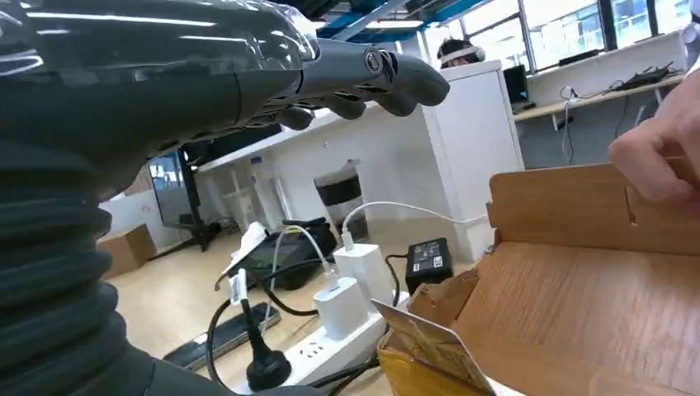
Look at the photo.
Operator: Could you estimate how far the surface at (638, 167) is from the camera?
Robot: I'd say 19.8 cm.
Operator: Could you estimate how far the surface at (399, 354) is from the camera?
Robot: I'd say 21.7 cm.
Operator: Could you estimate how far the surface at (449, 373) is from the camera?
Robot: I'd say 19.0 cm.
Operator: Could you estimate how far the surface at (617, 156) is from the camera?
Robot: I'd say 20.8 cm.
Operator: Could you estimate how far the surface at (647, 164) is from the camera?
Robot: I'd say 19.5 cm.
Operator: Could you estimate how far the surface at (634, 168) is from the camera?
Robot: I'd say 20.0 cm.
